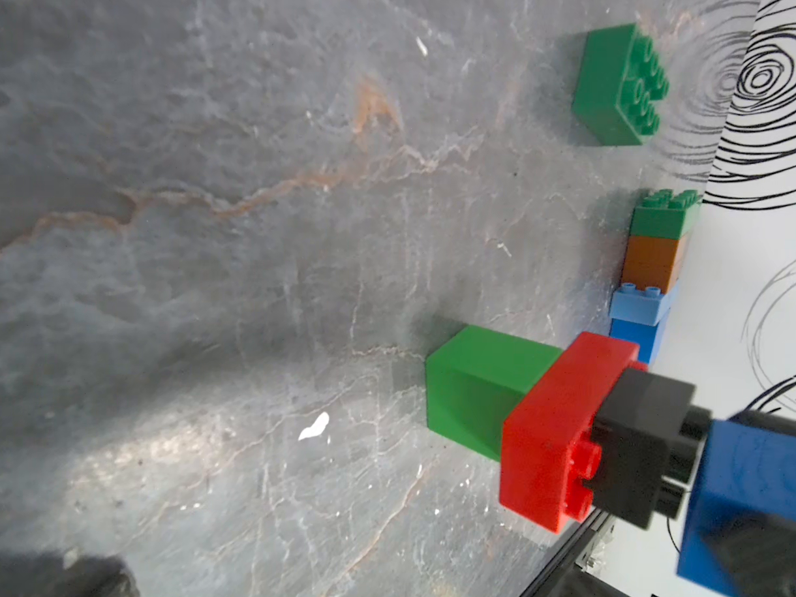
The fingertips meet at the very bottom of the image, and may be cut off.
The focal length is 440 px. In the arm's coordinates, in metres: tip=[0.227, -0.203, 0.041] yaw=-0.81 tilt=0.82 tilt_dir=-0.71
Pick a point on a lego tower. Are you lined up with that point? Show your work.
Lego tower: at (560, 420)
Going straight down, the gripper lands at: (249, 509)
Offset right in the picture: about 0.074 m
Offset up in the picture: about 0.014 m
Picture right, in the arm's axes = (cos(yaw), sin(yaw)) = (cos(-0.81), sin(-0.81)) = (0.689, -0.724)
Picture up, in the arm's axes = (-sin(yaw), cos(yaw)) = (0.724, 0.689)
Move = offset right * picture right + offset up * picture up = 0.074 * (0.689, -0.724) + 0.014 * (0.724, 0.689) = (0.061, -0.044) m
Goal = tip + move = (0.227, -0.203) + (0.061, -0.044) = (0.288, -0.247) m
Distance to move = sqrt(0.061^2 + (-0.044)^2) = 0.075 m
Lined up (within 0.02 m)? 0.075 >= 0.02, so no
